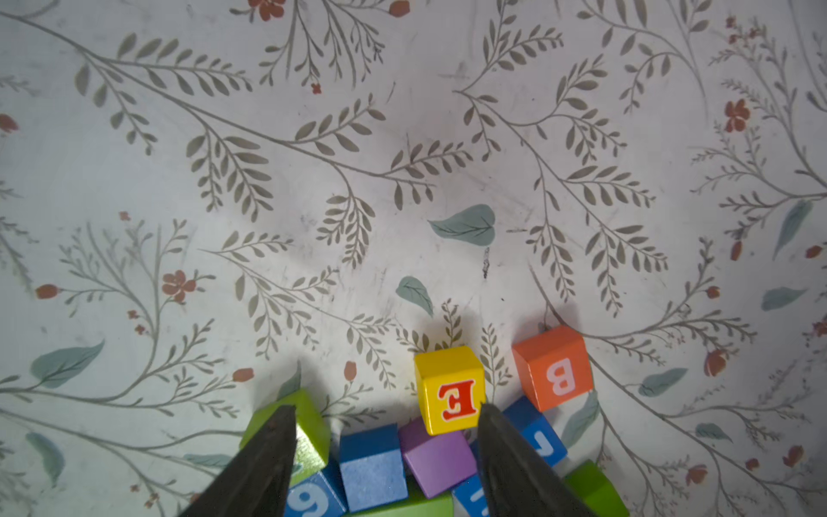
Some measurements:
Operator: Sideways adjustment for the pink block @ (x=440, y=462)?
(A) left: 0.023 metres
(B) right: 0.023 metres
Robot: B
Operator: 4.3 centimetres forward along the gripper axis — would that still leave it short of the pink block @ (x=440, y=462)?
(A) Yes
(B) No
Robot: B
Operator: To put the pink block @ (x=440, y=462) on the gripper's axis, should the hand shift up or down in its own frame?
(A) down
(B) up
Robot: A
